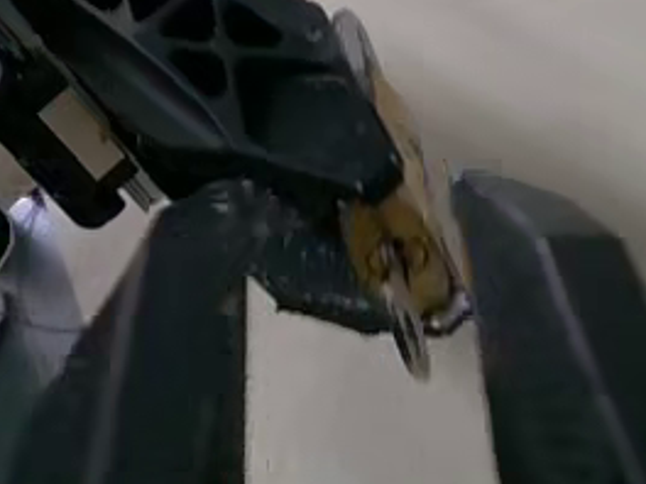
The depth of the key @ (412, 294) is 0.119 m.
Looking through the camera, the spot at (370, 189) is about 0.110 m away.
Of the spot at (400, 226) and the spot at (47, 152), the one farther from the camera is the spot at (47, 152).
The 3D distance between the spot at (400, 226) and the key @ (412, 294) comes to 0.009 m.
From the lens, the spot at (130, 69) is about 0.135 m away.
Relative to the spot at (608, 270), the spot at (13, 199) is further back by 0.110 m.
Along the camera's viewing axis, the spot at (47, 23) is 0.154 m out.
